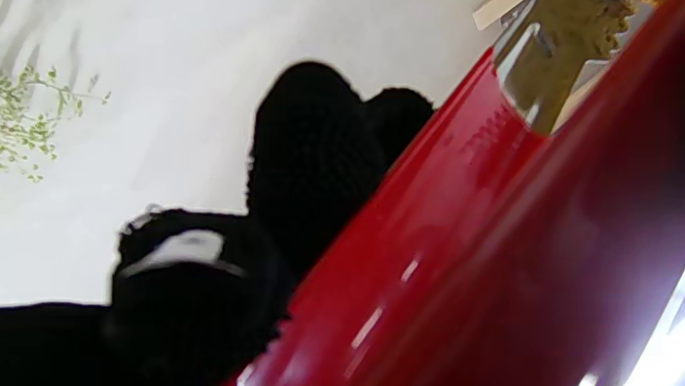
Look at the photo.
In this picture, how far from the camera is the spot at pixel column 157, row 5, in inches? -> 24.3 inches
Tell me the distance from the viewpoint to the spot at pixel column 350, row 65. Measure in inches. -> 29.0 inches
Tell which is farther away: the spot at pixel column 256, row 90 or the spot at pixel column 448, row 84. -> The spot at pixel column 448, row 84
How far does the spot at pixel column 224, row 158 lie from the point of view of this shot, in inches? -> 27.3 inches
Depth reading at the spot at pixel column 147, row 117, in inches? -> 25.3 inches
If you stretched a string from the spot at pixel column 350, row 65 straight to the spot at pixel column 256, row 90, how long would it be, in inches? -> 5.4 inches
